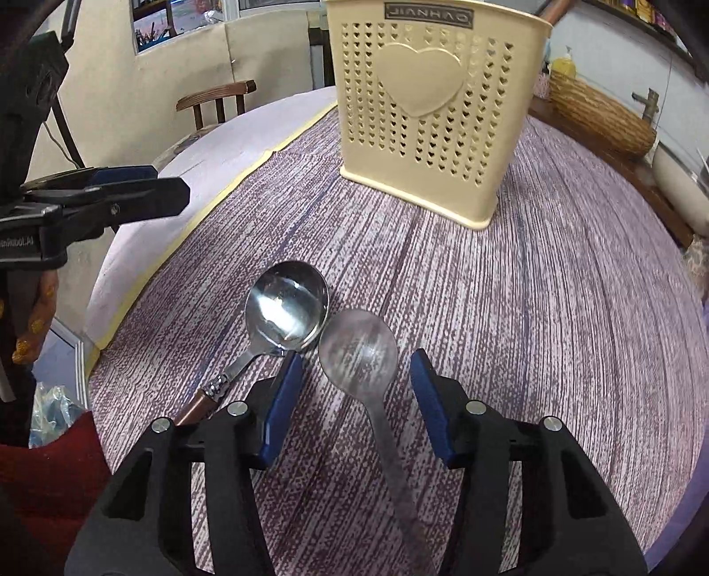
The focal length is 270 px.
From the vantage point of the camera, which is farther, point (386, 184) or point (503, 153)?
point (386, 184)

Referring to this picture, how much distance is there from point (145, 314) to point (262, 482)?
0.424ft

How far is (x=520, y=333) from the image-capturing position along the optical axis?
132 millimetres

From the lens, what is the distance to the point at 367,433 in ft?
0.35

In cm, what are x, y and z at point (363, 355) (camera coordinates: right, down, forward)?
(0.4, 3.1, 12.1)

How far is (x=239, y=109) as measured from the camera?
623 mm

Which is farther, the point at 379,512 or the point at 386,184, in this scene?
the point at 386,184

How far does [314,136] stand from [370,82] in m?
0.15

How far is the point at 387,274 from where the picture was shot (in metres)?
0.16

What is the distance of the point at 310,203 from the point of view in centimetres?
20.0

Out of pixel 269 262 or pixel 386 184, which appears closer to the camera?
pixel 269 262

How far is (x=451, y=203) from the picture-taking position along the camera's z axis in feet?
0.59

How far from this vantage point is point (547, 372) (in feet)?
0.38

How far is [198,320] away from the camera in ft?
0.46

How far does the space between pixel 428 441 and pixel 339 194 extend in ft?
0.59

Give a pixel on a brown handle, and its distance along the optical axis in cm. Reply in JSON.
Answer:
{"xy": [196, 407], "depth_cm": 10.7}

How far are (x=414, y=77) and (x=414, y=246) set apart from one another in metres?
0.11

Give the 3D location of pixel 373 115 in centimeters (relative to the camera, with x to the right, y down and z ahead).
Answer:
(1.3, -11.8, 16.3)
